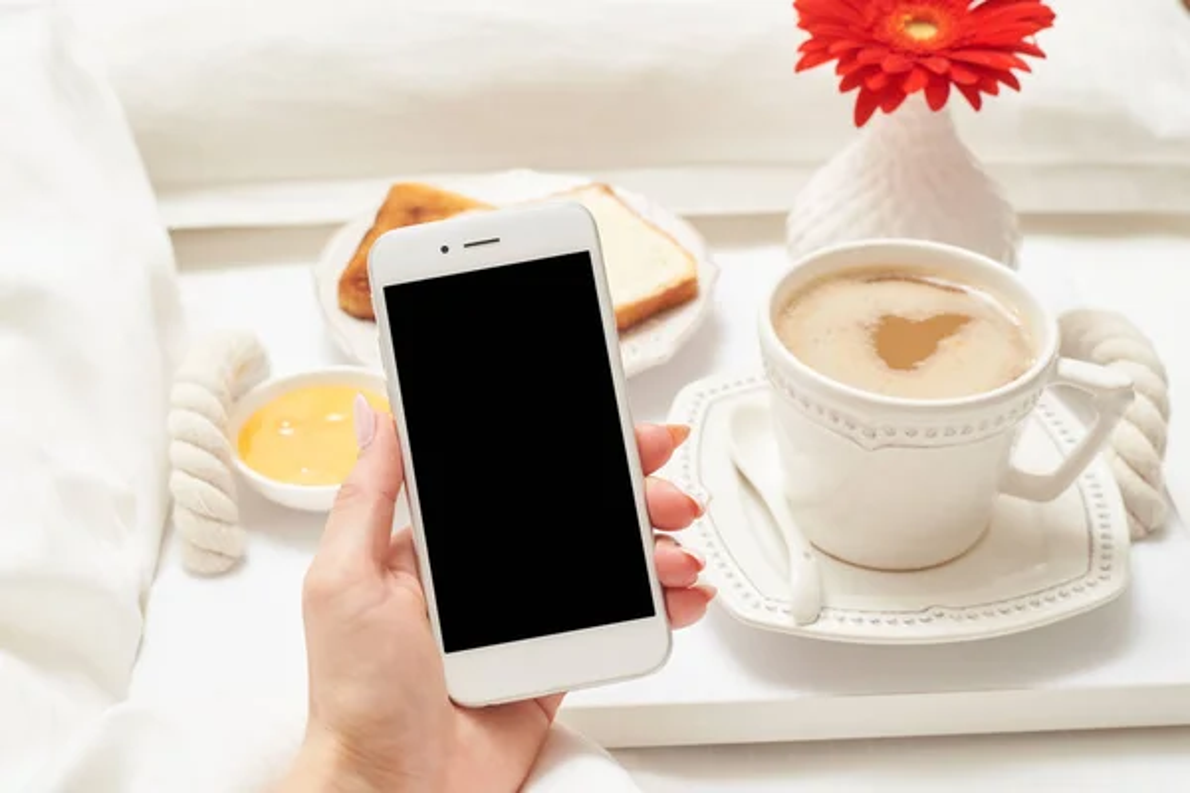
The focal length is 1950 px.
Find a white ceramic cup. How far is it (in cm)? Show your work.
Pixel: (919, 443)
Endpoints: (784, 462), (1125, 375)
Apparent span = √((1125 - 784)² + (462 - 375)²) = 352 px
Actual span ≈ 11.4 cm
Distance = focal length · actual span / apparent span = 1950 · 11.4 / 352 = 63.2 cm
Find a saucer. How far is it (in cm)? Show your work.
Pixel: (921, 601)
Endpoints: (663, 474), (1127, 569)
Apparent span = √((1127 - 663)² + (569 - 474)²) = 474 px
Actual span ≈ 15.8 cm
Distance = focal length · actual span / apparent span = 1950 · 15.8 / 474 = 65.0 cm
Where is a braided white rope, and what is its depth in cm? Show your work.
Pixel: (209, 449)
Endpoints: (201, 573), (219, 334)
Apparent span = √((219 - 201)² + (573 - 334)²) = 240 px
Actual span ≈ 8.4 cm
Distance = focal length · actual span / apparent span = 1950 · 8.4 / 240 = 68.2 cm
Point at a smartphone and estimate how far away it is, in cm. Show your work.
Pixel: (520, 451)
Endpoints: (476, 213), (564, 688)
Apparent span = √((564 - 476)² + (688 - 213)²) = 483 px
Actual span ≈ 15.0 cm
Distance = focal length · actual span / apparent span = 1950 · 15.0 / 483 = 60.6 cm
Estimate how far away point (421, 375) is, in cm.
60.2
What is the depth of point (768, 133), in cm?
86.2
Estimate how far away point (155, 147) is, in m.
0.852
